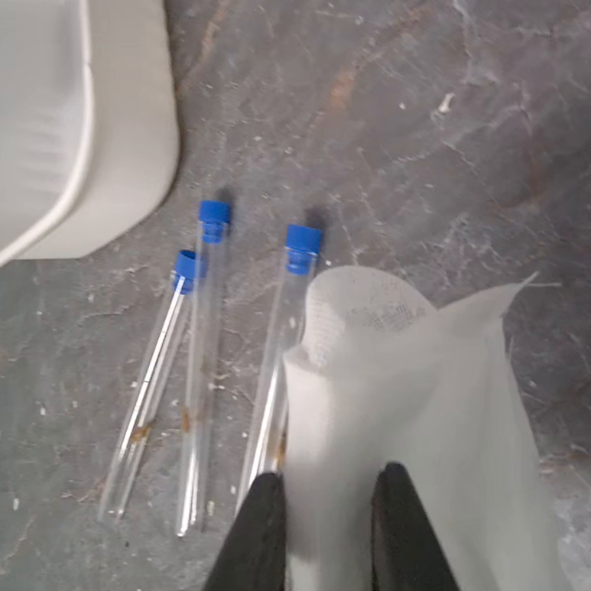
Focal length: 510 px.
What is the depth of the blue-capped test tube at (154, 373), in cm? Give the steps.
Actual size ≈ 16.6 cm
Opposite edges: (108, 515), (194, 253)
Apparent size = √((194 - 108)² + (515 - 253)²) = 276 px
Distance from the camera = focal length × actual size / apparent size = 510 × 16.6 / 276 = 30.7 cm
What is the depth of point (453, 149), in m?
0.202
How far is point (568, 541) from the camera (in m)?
0.161
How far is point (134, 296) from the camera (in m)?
0.325
